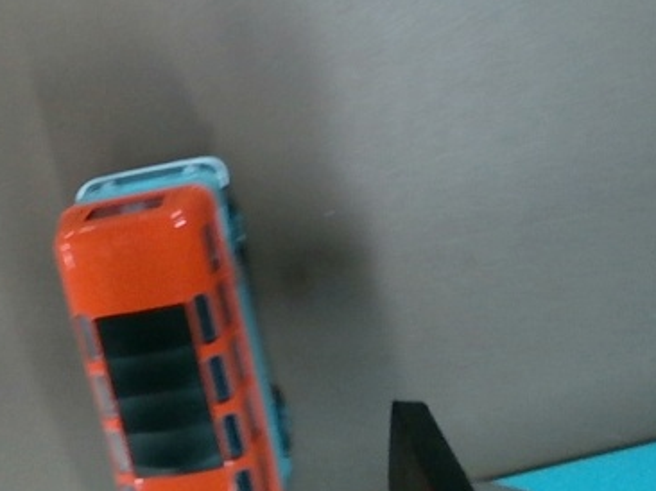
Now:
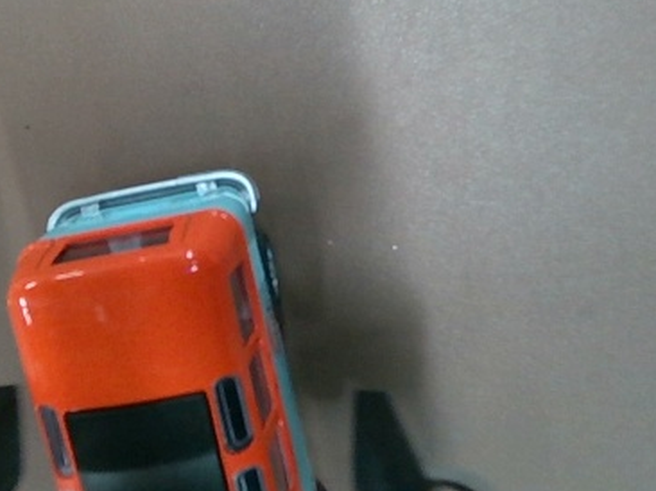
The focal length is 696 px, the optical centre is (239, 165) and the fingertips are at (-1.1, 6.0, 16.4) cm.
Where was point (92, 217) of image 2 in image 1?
[109, 190]
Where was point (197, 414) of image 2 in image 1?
[178, 319]
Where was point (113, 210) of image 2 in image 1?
[125, 185]
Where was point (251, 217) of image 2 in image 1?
[223, 190]
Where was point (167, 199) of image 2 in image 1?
[162, 178]
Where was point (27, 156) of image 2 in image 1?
[61, 146]
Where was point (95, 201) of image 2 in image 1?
[112, 179]
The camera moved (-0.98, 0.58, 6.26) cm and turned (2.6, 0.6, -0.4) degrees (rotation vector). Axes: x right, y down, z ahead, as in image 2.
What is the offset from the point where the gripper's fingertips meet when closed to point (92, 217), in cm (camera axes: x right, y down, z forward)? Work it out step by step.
Match in image 1: (109, 190)
Lens distortion: small
Corrected for the turn = (109, 190) rotated by (-2.6, -0.6, 0.4) degrees = (101, 221)
Parallax in x = 101 - 92 = 9 px, too small to triangulate
Depth by eye: about 14.8 cm
Right of the camera = (x - centre x) * depth / focal length = (92 - 239) * 14.8 / 696 = -3.1 cm
Down from the camera = (y - centre y) * depth / focal length = (217 - 165) * 14.8 / 696 = 1.1 cm
From the fingertips = (right, down, depth) - fingertips = (-3.1, 1.1, 14.8) - (-1.1, 6.0, 16.4) = (-2.0, -4.9, -1.6) cm
If I closed now, would that point be between the fingertips? no
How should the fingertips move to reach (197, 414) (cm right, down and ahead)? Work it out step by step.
Match in image 1: (178, 319)
Lens distortion: small
Corrected for the turn = (178, 319) rotated by (-2.6, -0.6, 0.4) degrees = (169, 352)
Parallax in y = 352 - 414 = -62 px
Pixels from centre = 352 - 165 = 187 px
Depth = (focal length * move down - pixels from centre * move ahead) / parallax = (696 * 0.58 - 187 * 6.26) / (-62) = (403.68 - 1170.62) / (-62) = -766.94 / (-62) = 12.4 cm
Right of the camera = (x - centre x) * depth / focal length = (197 - 239) * 12.4 / 696 = -0.7 cm
Down from the camera = (y - centre y) * depth / focal length = (414 - 165) * 12.4 / 696 = 4.4 cm
From the fingertips = (right, down, depth) - fingertips = (-0.7, 4.4, 12.4) - (-1.1, 6.0, 16.4) = (0.4, -1.6, -4.0) cm
If I closed now, would that point be between the fingertips? no
